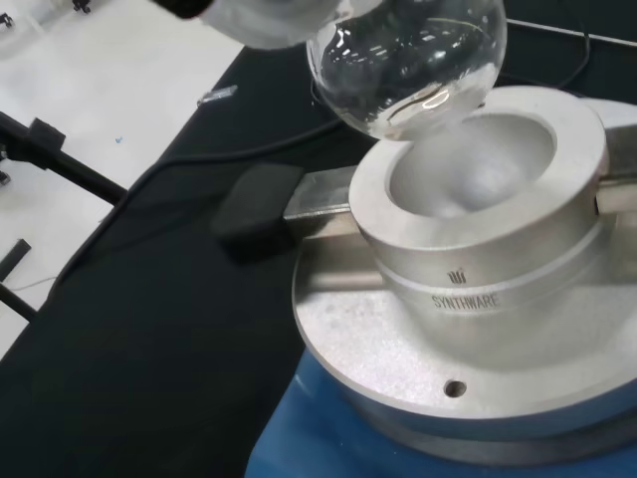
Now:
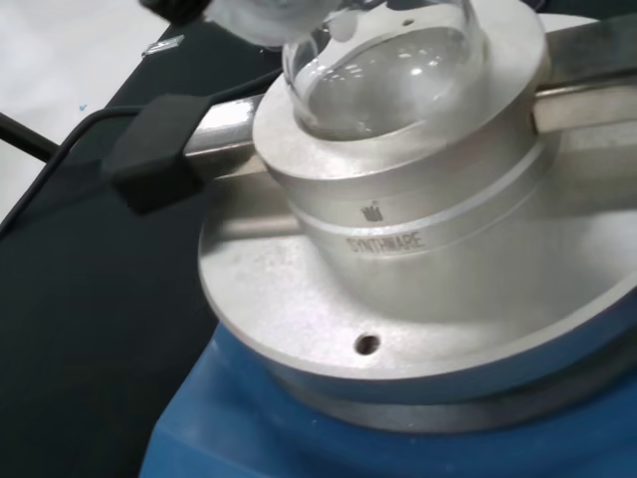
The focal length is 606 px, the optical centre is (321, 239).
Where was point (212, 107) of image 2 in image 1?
[305, 175]
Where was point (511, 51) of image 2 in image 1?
[575, 146]
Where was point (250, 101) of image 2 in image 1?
[340, 171]
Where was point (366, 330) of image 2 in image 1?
[453, 375]
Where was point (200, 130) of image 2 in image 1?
[296, 197]
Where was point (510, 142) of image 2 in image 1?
[576, 222]
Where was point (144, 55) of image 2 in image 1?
[199, 103]
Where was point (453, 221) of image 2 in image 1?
[526, 285]
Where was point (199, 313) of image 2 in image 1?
[265, 350]
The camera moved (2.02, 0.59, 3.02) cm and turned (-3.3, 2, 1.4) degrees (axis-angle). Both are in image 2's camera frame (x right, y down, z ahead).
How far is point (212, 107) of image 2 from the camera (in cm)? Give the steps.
Same point in image 1: (305, 175)
Lens distortion: small
With the camera's turn undone = (305, 175) rotated by (3.3, -2, -1.4) degrees = (282, 140)
Shift in x = 282 - 212 = 70 px
Pixels from centre = 282 - 321 = -39 px
Depth = (focal length * move right - pixels from centre * move ahead) / shift = (606 * 2.02 - (-39) * 3.02) / 70 = (1224.12 - (-117.78)) / 70 = 1341.9 / 70 = 19.2 cm
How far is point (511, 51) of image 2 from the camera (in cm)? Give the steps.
Same point in image 1: (575, 146)
Lens distortion: small
With the camera's turn undone = (575, 146) rotated by (3.3, -2, -1.4) degrees = (550, 106)
Shift in y = 106 - 51 = 55 px
Pixels from centre = 106 - 239 = -133 px
Depth = (focal length * move down - pixels from centre * move ahead) / shift = (606 * 0.59 - (-133) * 3.02) / 55 = (357.54 - (-401.66)) / 55 = 759.2 / 55 = 13.8 cm
